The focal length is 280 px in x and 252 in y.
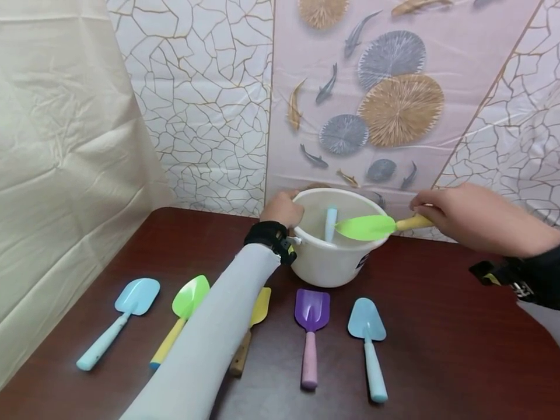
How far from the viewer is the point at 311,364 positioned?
0.477 m

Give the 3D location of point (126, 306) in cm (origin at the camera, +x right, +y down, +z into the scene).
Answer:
(-30.2, 21.0, 55.1)

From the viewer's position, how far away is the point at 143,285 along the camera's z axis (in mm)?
578

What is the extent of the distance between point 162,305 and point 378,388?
424 mm

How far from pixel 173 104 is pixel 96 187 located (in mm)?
238

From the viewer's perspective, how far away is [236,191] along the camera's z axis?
0.769 meters

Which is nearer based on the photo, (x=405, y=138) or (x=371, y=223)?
(x=371, y=223)

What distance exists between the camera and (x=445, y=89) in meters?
0.504

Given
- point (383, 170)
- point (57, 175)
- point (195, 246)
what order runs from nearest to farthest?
point (57, 175), point (383, 170), point (195, 246)

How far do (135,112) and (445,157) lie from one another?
2.195 feet

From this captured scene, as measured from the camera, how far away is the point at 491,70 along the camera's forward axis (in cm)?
47.4

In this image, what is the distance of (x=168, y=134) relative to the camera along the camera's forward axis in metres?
0.626

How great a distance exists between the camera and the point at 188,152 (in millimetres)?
666

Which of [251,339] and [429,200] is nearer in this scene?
[429,200]

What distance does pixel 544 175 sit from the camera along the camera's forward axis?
59.9 centimetres

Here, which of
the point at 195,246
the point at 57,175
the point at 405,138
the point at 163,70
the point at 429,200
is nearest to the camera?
the point at 429,200

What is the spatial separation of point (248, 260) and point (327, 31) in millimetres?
432

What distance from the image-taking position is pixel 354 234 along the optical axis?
47.2 centimetres

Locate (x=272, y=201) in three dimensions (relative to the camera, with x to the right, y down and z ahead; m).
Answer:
(-0.015, -0.019, 0.565)

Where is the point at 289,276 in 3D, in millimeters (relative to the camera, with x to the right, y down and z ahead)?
(22, 166, 633)

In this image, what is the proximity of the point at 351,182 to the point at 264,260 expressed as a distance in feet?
1.130

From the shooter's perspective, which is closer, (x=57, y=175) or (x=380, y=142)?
(x=57, y=175)

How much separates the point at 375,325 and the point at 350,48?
565mm
